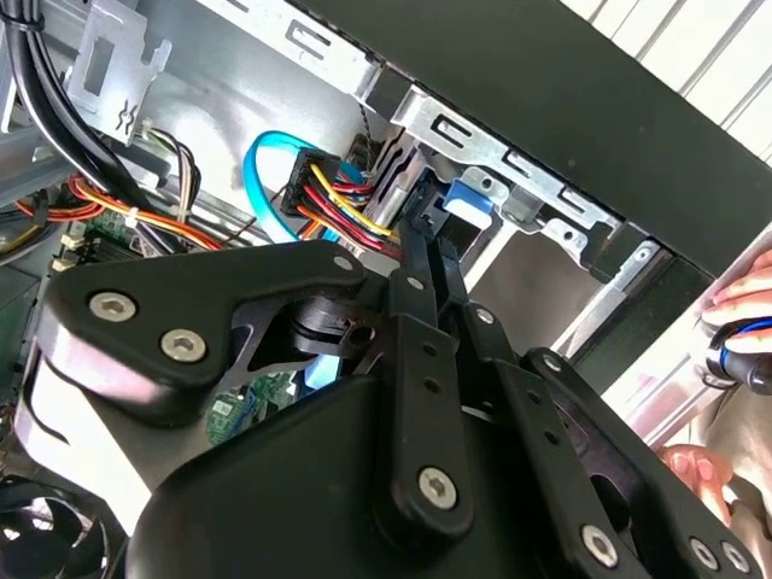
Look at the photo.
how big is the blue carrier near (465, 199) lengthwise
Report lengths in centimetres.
1.6
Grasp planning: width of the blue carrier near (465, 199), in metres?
0.010
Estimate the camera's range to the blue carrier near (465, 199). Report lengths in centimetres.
15.6
